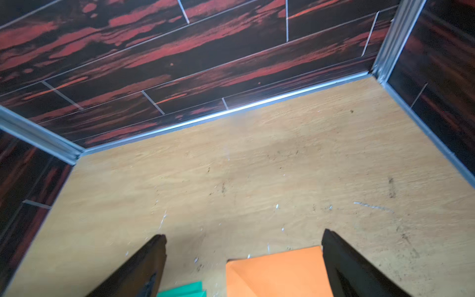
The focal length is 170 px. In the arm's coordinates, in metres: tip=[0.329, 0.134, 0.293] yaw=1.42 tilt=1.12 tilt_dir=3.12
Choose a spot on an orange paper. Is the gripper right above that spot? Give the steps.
Orange paper: at (277, 272)
Where the gripper would land: (280, 269)
Error right in the picture ≈ -0.005 m
Error up in the picture ≈ -0.004 m
Picture right, in the arm's axes = (cos(yaw), sin(yaw)) = (cos(1.42), sin(1.42)) = (0.150, 0.989)
Picture up, in the arm's axes = (-sin(yaw), cos(yaw)) = (-0.989, 0.150)
Move = error right * picture right + error up * picture up = -0.005 * (0.150, 0.989) + (-0.004) * (-0.989, 0.150) = (0.003, -0.006) m
Goal = tip + move = (0.329, 0.134) + (0.003, -0.006) = (0.332, 0.128) m
Distance to move = sqrt(0.003^2 + (-0.006)^2) = 0.007 m
Lined up (within 0.02 m)? 0.007 < 0.02, so yes
